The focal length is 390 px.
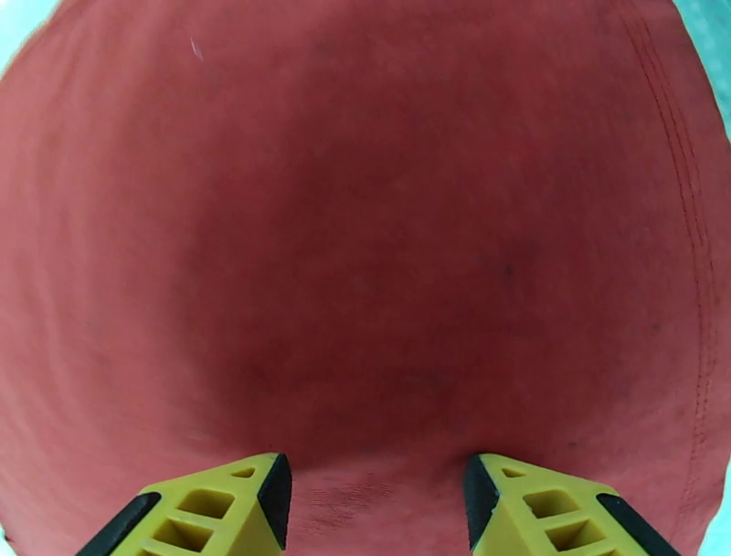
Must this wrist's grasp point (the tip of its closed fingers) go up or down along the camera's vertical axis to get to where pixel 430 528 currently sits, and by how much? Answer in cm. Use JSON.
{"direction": "down", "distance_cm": 2.5}

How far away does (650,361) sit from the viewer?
0.269 feet

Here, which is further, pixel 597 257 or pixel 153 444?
pixel 153 444

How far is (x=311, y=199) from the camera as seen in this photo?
8.5 cm

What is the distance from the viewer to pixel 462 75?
0.077 m

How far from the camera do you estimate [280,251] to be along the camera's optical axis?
0.087 metres

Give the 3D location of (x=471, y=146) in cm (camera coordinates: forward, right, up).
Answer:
(8.0, 2.1, 2.9)

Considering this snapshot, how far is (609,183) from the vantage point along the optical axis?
0.077 m

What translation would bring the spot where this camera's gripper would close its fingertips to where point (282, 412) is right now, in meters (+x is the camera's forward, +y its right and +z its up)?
(0.004, -0.027, 0.014)

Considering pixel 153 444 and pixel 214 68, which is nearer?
pixel 214 68

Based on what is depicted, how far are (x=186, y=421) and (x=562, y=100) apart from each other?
0.133 m

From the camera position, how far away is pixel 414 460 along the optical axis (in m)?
0.092

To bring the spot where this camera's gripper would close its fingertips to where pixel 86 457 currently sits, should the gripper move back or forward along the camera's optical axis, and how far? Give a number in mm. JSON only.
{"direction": "forward", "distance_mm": 20}

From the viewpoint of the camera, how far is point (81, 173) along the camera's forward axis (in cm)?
9.1

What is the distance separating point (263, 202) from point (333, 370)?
0.141 ft

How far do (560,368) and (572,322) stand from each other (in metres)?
0.012

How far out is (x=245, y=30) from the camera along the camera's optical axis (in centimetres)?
8.0

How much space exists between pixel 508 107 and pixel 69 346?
155 mm

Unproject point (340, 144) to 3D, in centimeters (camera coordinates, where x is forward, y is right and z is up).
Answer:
(8.2, -0.8, 3.0)

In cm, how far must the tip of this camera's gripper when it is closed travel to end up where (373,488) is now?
1.1

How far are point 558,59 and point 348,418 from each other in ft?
0.339

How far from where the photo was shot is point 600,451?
0.087 m

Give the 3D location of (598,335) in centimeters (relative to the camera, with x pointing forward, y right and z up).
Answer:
(8.3, 5.5, -1.4)

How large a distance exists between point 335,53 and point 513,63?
0.137 feet
